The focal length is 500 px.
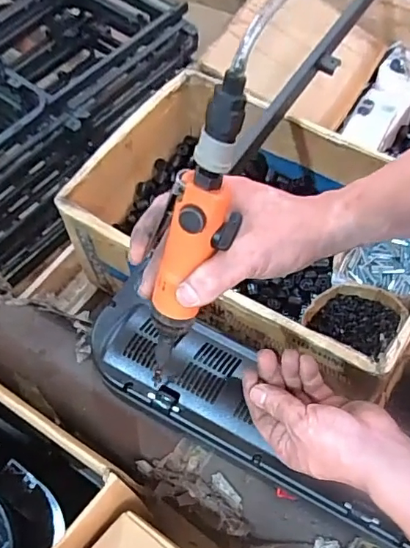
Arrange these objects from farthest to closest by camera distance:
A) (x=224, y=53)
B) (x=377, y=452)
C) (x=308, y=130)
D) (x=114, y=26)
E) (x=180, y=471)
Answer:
(x=114, y=26) → (x=224, y=53) → (x=308, y=130) → (x=180, y=471) → (x=377, y=452)

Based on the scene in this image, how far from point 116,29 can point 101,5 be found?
0.247 feet

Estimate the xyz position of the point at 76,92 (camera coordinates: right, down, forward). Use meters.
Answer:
(-0.341, -0.457, 1.615)

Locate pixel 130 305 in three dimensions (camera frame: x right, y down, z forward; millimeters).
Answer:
(-83, 44, 591)

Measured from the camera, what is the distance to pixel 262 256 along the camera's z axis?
38.8 cm

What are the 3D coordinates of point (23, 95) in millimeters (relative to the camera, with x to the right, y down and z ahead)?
(-467, -428, 1562)

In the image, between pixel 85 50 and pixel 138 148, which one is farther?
pixel 85 50

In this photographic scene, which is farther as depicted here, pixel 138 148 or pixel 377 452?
pixel 138 148

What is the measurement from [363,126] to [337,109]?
7.7cm

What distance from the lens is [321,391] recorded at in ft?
1.502

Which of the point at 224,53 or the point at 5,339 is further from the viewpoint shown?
the point at 224,53

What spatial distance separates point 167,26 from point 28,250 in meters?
0.749

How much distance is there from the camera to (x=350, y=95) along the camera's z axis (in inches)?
41.08

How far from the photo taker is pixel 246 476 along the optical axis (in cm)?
50.5

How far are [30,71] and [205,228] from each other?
71.31 inches

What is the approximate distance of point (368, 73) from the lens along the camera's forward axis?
1.028m

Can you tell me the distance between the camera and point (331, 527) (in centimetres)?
46.3

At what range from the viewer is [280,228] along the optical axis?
39.4cm

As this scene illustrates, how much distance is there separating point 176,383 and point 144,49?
1376 mm

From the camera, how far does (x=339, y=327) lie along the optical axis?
0.756 metres

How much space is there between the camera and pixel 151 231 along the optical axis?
0.421 metres

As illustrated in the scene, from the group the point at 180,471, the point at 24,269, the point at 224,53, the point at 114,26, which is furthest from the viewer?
the point at 114,26

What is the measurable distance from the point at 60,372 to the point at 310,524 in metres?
0.331
